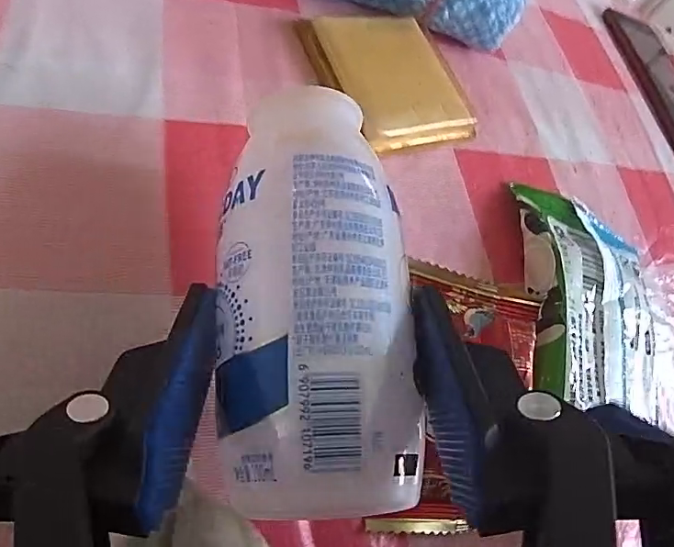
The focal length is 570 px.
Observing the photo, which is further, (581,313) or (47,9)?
(581,313)

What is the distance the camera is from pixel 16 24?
5.83 inches

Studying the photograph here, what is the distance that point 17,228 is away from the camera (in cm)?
13.1

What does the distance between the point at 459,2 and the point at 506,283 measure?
0.382ft

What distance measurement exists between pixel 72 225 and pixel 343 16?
5.50 inches

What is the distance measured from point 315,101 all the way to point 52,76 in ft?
0.29

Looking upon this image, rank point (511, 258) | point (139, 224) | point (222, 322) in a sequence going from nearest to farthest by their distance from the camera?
point (222, 322)
point (139, 224)
point (511, 258)

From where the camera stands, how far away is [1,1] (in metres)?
0.15

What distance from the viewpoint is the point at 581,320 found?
0.18 m

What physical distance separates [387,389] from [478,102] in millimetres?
168

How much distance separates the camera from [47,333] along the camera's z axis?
12.6 cm

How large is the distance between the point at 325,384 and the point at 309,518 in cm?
2.7

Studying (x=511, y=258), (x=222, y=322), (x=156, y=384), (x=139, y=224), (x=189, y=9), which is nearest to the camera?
(x=156, y=384)

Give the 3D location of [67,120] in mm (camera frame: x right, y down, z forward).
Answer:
(-79, -42, 147)

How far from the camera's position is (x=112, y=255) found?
14.1 centimetres

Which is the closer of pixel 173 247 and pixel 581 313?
pixel 173 247

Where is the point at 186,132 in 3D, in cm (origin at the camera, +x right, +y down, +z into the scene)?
(-4.6, -4.2, 16.4)

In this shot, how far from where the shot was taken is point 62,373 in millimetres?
125

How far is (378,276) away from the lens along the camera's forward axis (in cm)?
11.0

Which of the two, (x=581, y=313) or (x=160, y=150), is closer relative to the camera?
(x=160, y=150)

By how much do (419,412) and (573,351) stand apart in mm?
90

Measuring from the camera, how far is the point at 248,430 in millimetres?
102

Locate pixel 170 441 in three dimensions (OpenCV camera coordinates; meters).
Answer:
(-0.026, 0.027, 0.084)
